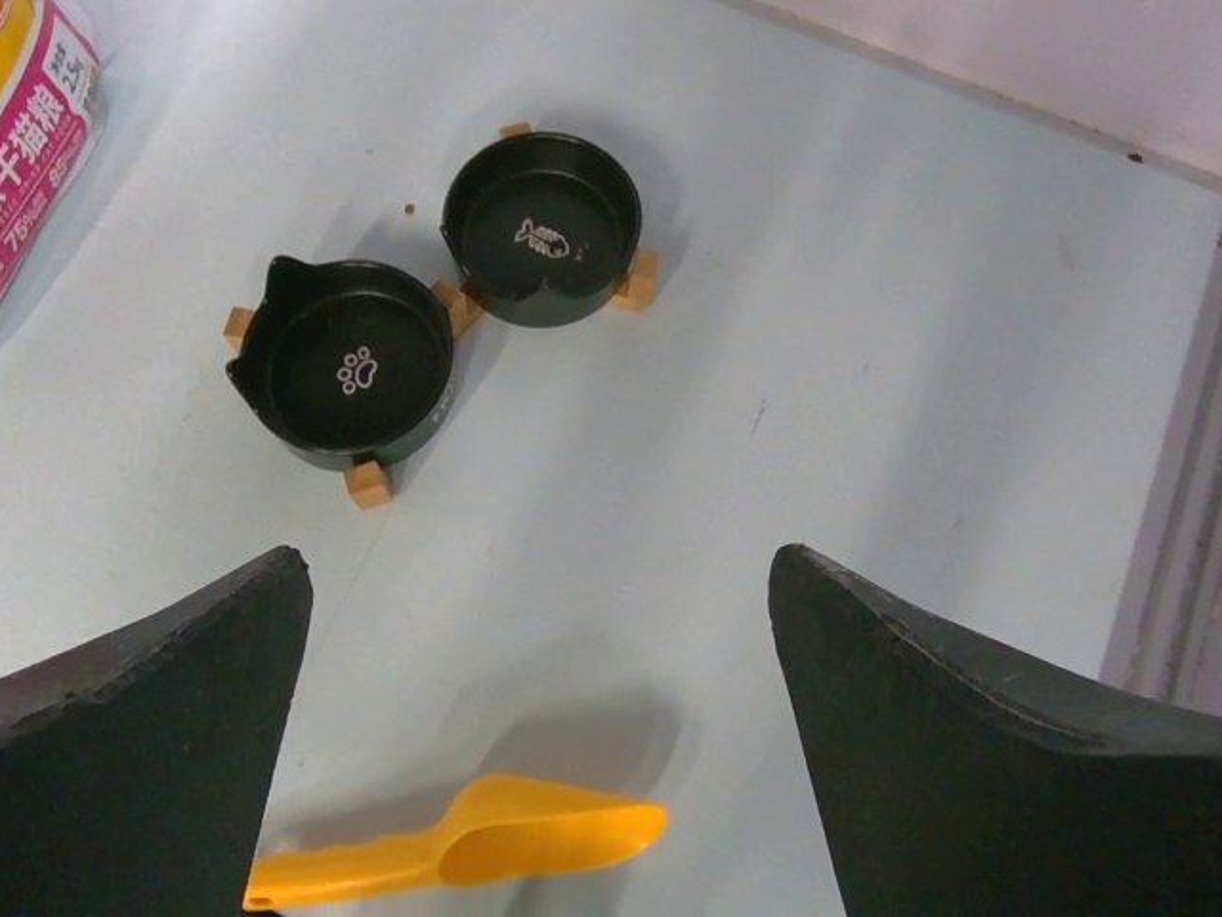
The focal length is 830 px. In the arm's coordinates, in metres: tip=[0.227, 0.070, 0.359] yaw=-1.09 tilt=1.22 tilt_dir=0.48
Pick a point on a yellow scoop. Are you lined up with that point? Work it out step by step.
Yellow scoop: at (524, 826)
Where the gripper would land if lowered vertically: (543, 687)
Error right in the picture ≈ -0.010 m
Error up in the picture ≈ -0.071 m
Picture right, in the arm's axes = (cos(yaw), sin(yaw)) = (cos(-1.09), sin(-1.09)) = (0.462, -0.887)
Picture up, in the arm's axes = (-sin(yaw), cos(yaw)) = (0.887, 0.462)
Move = error right × picture right + error up × picture up = -0.010 × (0.462, -0.887) + (-0.071) × (0.887, 0.462) = (-0.068, -0.024) m
New position = tip + move = (0.227, 0.070) + (-0.068, -0.024) = (0.159, 0.046) m
Length of the move = √((-0.068)² + (-0.024)²) = 0.072 m
Lined up (within 0.02 m)? 0.072 ≥ 0.02, so no
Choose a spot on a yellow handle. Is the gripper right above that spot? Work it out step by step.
Yellow handle: at (382, 868)
Where the gripper would land if lowered vertically: (543, 687)
Error right in the picture ≈ -0.083 m
Error up in the picture ≈ -0.093 m
Picture right, in the arm's axes = (cos(yaw), sin(yaw)) = (cos(-1.09), sin(-1.09)) = (0.462, -0.887)
Picture up, in the arm's axes = (-sin(yaw), cos(yaw)) = (0.887, 0.462)
Move = error right × picture right + error up × picture up = -0.083 × (0.462, -0.887) + (-0.093) × (0.887, 0.462) = (-0.121, 0.031) m
New position = tip + move = (0.227, 0.070) + (-0.121, 0.031) = (0.106, 0.101) m
Length of the move = √((-0.121)² + 0.031²) = 0.125 m
Lined up (within 0.02 m)? 0.125 ≥ 0.02, so no
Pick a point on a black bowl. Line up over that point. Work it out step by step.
Black bowl: at (541, 209)
Where the gripper would land if lowered vertically: (543, 687)
Error right in the picture ≈ 0.001 m
Error up in the picture ≈ 0.311 m
Picture right, in the arm's axes = (cos(yaw), sin(yaw)) = (cos(-1.09), sin(-1.09)) = (0.462, -0.887)
Picture up, in the arm's axes = (-sin(yaw), cos(yaw)) = (0.887, 0.462)
Move = error right × picture right + error up × picture up = 0.001 × (0.462, -0.887) + 0.311 × (0.887, 0.462) = (0.276, 0.143) m
New position = tip + move = (0.227, 0.070) + (0.276, 0.143) = (0.503, 0.213) m
Length of the move = √(0.276² + 0.143²) = 0.311 m
Lined up before moving (within 0.02 m)? 0.311 ≥ 0.02, so no
